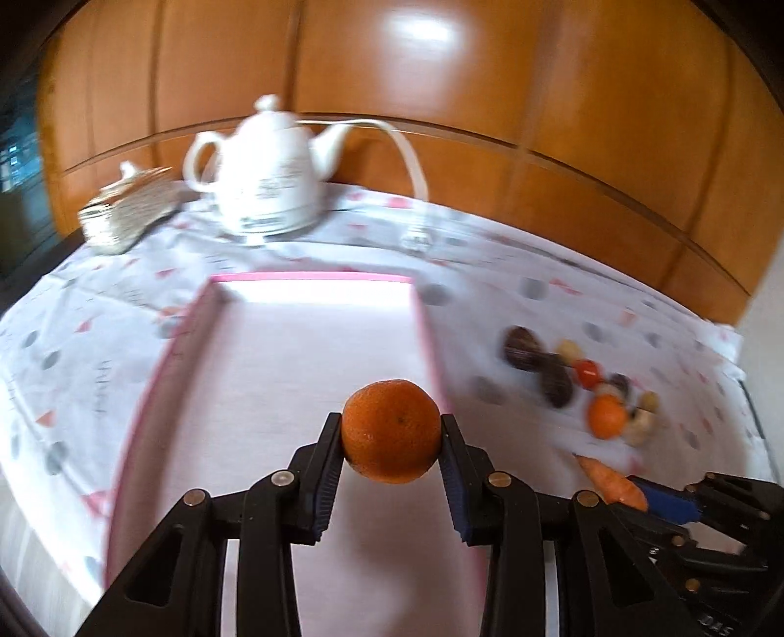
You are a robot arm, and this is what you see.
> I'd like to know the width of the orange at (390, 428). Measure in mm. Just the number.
35
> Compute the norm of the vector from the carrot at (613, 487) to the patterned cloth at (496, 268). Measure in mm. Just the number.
299
